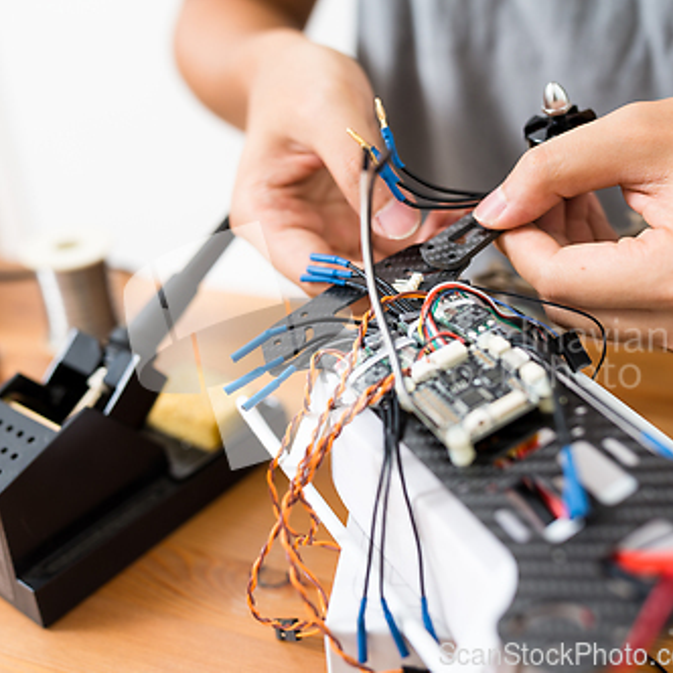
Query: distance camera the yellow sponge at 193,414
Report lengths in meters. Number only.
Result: 0.477
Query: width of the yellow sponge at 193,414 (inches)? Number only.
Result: 1.7
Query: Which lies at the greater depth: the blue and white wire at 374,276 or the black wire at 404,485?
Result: blue and white wire
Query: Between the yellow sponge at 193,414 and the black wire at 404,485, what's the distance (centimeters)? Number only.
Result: 20.1
